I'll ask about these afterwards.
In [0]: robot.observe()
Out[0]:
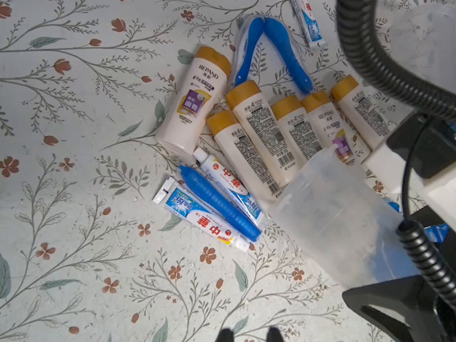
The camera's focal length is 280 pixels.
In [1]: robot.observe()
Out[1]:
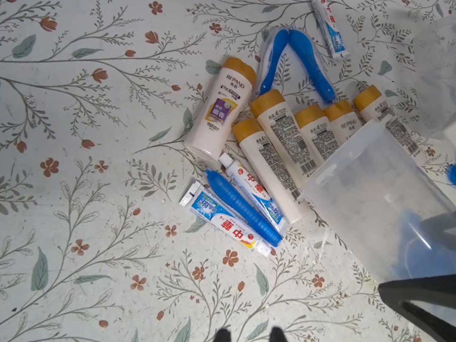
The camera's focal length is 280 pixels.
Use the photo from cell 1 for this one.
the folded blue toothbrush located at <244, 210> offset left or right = Left 0.002 meters.
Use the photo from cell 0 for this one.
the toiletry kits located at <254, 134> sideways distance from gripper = Right 0.009 meters.
